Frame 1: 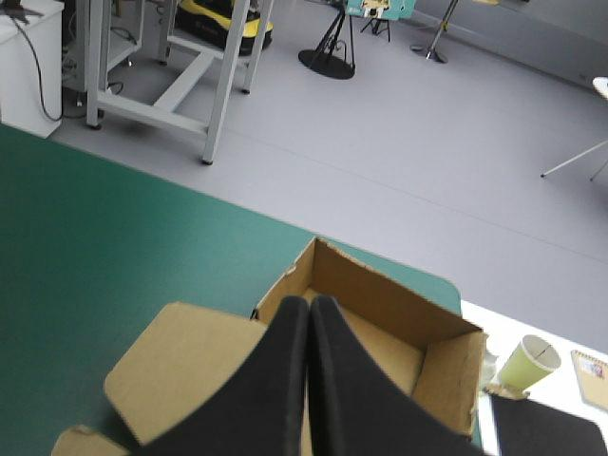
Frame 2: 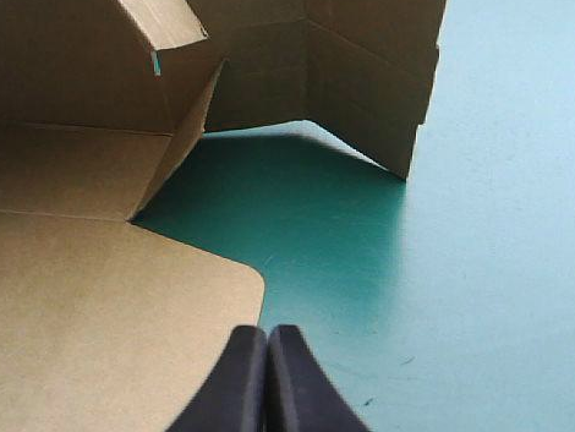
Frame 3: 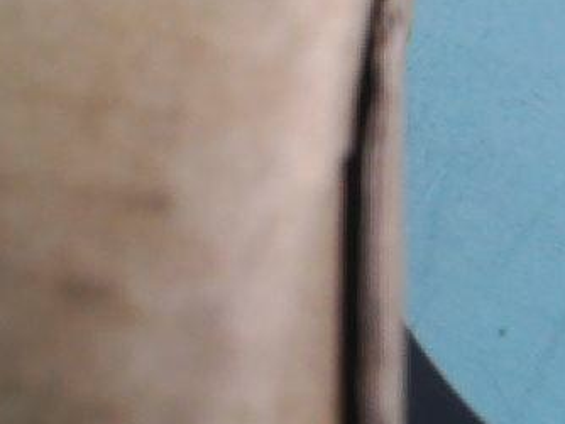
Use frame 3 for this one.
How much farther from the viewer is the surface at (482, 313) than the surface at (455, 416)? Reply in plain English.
How much farther the surface at (482, 313) is than the surface at (455, 416) from the camera: 0.25 meters.
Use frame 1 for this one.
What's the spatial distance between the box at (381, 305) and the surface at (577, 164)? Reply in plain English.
The surface at (577, 164) lies at a distance from the box at (381, 305) of about 3.31 meters.
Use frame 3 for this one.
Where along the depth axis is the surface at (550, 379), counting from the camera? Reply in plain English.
The estimated depth of the surface at (550, 379) from the camera is 0.34 meters.
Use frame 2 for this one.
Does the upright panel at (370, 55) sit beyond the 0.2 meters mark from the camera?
Yes
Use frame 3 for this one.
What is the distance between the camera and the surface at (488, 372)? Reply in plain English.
The distance between the lens and the surface at (488, 372) is 0.33 meters.
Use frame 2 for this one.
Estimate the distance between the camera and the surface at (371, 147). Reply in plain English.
The z-distance from the camera to the surface at (371, 147) is 0.43 meters.
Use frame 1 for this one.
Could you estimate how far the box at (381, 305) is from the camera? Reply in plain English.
The distance between the camera and the box at (381, 305) comes out to 0.74 meters.
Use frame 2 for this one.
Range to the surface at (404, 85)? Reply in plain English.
The distance from the camera to the surface at (404, 85) is 0.36 meters.
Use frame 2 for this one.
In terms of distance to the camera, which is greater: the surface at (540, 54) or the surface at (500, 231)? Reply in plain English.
Between the surface at (540, 54) and the surface at (500, 231), the one lying at greater depth is the surface at (540, 54).
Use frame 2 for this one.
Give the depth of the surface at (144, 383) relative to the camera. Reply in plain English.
Looking through the camera, the surface at (144, 383) is about 0.30 meters away.
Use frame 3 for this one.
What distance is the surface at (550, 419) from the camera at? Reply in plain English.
The camera sees the surface at (550, 419) at a depth of 0.34 meters.
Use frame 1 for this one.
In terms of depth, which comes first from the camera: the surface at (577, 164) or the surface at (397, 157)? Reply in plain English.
Between the surface at (577, 164) and the surface at (397, 157), the one closer to the camera is the surface at (397, 157).
